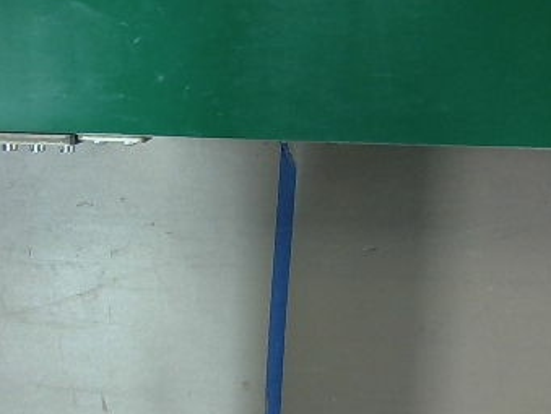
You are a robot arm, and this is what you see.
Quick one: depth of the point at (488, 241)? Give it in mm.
455 mm
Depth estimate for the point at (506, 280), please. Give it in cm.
45.9 cm
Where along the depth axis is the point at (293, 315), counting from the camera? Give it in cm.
45.7 cm
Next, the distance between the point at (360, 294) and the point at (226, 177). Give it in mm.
107 mm
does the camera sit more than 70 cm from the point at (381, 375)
no
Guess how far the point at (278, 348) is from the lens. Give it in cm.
46.1 cm
